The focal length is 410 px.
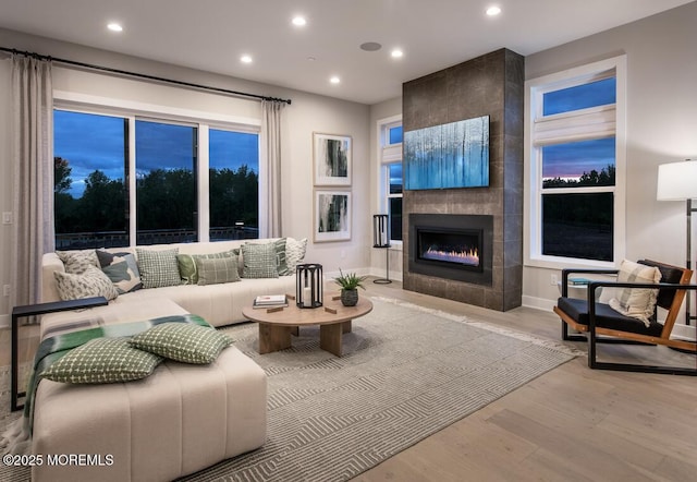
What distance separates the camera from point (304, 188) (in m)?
6.38

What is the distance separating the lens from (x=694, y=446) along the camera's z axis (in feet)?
6.78

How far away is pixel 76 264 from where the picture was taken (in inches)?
142

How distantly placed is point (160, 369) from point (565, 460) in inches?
79.1

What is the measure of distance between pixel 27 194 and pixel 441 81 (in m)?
4.97

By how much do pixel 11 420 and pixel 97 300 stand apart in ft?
2.66

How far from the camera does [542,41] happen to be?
4.46 meters

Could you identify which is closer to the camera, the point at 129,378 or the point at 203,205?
the point at 129,378

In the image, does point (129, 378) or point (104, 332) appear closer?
point (129, 378)

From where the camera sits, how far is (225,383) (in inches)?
74.6

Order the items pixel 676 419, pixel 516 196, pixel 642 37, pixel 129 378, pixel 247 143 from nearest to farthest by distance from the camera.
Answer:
pixel 129 378 < pixel 676 419 < pixel 642 37 < pixel 516 196 < pixel 247 143

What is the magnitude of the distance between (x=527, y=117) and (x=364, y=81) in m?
2.29

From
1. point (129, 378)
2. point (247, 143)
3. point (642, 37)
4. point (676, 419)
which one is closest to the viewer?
point (129, 378)

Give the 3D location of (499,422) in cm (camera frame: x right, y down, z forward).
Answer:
(86, 103, 231)

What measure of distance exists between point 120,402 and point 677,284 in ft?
12.0

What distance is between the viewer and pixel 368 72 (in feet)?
17.9

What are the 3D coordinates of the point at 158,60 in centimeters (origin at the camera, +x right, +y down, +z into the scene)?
(-233, -221, 498)

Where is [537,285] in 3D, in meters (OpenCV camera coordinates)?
(2.27, 0.53, 4.88)

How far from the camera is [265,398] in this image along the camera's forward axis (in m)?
2.00

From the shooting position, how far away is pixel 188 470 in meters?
1.80

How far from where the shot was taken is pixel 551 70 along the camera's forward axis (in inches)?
183

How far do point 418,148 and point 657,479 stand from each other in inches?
180

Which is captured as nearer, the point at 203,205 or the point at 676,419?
the point at 676,419
